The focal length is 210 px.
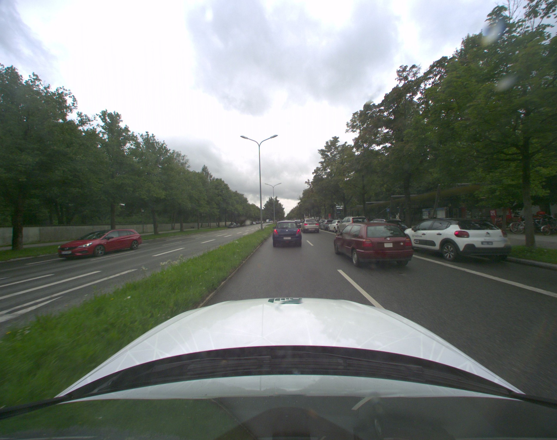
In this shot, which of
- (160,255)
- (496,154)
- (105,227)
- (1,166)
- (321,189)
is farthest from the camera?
(105,227)

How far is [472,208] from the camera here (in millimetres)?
24161

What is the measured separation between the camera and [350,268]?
6405mm

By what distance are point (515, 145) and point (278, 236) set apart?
9.75 m

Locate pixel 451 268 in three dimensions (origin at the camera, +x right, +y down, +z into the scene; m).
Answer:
(4.97, 1.45, 6.13)

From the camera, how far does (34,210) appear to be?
1457 inches

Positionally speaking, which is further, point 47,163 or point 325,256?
point 47,163

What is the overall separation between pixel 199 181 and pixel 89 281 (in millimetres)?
34517

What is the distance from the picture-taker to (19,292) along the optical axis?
5.23 m

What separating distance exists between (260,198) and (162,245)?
10.1 metres

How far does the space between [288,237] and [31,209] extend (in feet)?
167

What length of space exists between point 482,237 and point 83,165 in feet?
74.0

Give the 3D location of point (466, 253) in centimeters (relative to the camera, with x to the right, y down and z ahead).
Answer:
(592, 109, 669)

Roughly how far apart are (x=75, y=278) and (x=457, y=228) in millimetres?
12424

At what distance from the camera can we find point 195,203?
37274mm

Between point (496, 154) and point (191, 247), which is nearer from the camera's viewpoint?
point (496, 154)

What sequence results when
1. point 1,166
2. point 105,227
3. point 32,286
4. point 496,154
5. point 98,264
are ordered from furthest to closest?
point 105,227 → point 1,166 → point 98,264 → point 496,154 → point 32,286

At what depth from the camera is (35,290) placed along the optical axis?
534 centimetres

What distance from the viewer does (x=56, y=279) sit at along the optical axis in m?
6.56

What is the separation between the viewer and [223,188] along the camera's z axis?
6013 cm

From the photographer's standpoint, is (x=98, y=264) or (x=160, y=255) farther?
(x=160, y=255)

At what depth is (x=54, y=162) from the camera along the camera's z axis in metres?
12.9

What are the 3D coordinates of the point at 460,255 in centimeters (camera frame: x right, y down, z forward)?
(594, 122, 694)
